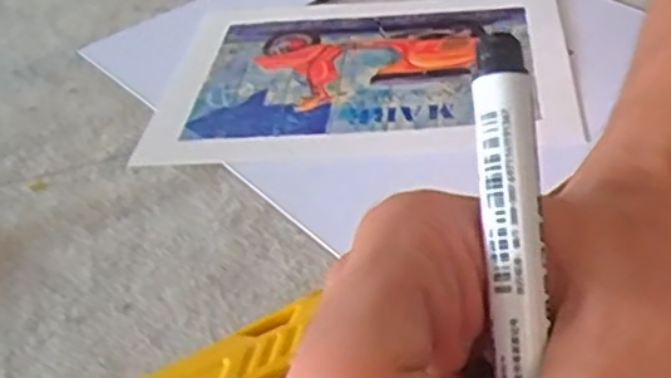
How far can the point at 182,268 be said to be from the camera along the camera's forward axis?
0.267m

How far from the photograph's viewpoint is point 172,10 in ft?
1.355

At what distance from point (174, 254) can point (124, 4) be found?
201 mm

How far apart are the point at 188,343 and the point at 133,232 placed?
0.056 meters

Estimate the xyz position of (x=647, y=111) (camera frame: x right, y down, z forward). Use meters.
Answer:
(0.082, -0.021, 0.205)

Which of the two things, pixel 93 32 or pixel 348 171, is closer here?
pixel 348 171

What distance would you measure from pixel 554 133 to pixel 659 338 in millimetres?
162

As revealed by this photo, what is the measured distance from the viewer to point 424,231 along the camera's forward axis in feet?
0.480

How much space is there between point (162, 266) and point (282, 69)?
112 millimetres

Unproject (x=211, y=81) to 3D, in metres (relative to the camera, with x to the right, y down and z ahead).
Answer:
(-0.050, -0.045, 0.347)

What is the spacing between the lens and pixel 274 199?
0.939 ft

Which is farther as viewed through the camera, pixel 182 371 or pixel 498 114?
pixel 182 371

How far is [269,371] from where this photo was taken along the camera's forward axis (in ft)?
0.679

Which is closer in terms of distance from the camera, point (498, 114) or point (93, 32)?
point (498, 114)

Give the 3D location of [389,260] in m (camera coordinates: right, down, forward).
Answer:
(0.010, 0.012, 0.141)

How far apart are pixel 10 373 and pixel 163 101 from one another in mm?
132

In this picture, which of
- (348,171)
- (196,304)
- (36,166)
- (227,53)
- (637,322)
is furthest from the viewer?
(227,53)

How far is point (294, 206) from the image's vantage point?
0.927 ft

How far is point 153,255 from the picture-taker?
27.4cm

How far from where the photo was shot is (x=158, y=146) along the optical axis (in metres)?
0.314

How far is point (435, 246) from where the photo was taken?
0.472 ft

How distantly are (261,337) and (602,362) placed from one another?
107mm

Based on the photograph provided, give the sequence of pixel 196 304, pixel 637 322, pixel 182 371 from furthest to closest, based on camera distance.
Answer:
1. pixel 196 304
2. pixel 182 371
3. pixel 637 322
